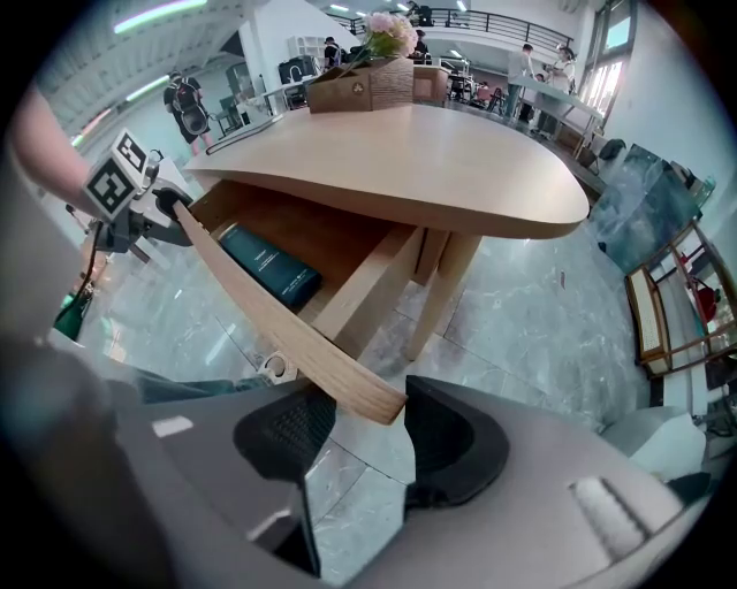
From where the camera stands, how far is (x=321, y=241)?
0.159 m

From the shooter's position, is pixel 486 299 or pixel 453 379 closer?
pixel 453 379

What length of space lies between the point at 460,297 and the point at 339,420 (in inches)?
19.97

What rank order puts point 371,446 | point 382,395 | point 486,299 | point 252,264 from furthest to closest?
1. point 486,299
2. point 371,446
3. point 252,264
4. point 382,395

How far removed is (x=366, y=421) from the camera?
376 mm

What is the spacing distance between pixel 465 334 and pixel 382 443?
375 mm

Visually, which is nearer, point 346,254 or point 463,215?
point 463,215

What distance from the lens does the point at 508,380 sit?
393 mm

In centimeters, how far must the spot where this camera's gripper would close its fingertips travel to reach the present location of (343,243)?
11.1

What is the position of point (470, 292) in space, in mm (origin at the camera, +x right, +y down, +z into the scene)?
(335, 3, 537)

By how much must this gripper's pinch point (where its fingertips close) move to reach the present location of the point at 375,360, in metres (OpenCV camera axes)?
(0.021, 0.135, 0.347)

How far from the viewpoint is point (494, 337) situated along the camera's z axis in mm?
458

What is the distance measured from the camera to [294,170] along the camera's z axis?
10.1 cm

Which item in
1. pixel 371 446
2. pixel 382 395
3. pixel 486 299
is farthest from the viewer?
pixel 486 299

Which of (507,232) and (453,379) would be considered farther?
(453,379)

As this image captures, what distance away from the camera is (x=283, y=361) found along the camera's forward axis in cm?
40.6

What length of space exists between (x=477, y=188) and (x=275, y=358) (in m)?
0.515

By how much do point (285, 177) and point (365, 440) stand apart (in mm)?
514

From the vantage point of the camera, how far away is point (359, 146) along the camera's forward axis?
0.116 meters

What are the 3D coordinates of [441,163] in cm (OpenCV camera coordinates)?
(4.6, -8.4, 9.4)

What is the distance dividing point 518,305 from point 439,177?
0.646 m

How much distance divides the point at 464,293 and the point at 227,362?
0.822 meters

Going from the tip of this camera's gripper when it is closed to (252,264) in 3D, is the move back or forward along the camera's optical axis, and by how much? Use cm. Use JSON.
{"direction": "forward", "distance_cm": 3.8}

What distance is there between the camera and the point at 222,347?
0.478 meters

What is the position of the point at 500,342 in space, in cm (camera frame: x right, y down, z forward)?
(39.7, 15.5, 44.9)

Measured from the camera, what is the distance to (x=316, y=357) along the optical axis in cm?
7.2

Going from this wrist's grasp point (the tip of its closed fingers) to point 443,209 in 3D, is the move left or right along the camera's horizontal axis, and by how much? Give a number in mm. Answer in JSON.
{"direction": "right", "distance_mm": 42}
